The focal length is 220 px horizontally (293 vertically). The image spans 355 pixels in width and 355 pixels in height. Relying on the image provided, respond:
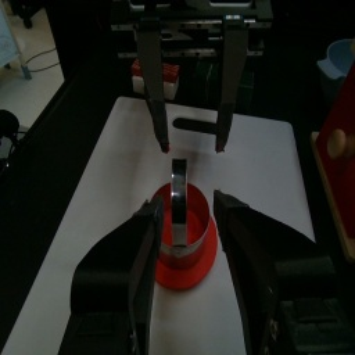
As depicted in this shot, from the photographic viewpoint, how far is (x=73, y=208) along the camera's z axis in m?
0.26

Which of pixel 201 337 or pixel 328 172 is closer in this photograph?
pixel 201 337

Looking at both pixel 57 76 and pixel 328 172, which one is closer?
pixel 328 172

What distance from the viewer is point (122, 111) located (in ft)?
1.16

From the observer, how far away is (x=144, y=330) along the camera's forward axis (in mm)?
99

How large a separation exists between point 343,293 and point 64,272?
284 mm

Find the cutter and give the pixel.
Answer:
(180, 222)

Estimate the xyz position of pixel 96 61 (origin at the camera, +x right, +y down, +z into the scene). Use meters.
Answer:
(-0.164, -0.176, 0.437)

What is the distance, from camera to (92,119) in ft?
1.12

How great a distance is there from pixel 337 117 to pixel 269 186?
10.5cm

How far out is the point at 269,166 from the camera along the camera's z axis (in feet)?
0.98

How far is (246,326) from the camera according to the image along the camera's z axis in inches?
3.98

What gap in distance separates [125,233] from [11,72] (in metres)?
2.31

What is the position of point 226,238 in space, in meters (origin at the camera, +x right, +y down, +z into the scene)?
(0.028, 0.026, 0.123)

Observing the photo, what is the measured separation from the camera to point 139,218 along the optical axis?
0.11 meters

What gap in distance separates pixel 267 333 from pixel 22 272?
0.24 m

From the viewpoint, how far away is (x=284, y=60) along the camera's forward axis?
45.6cm
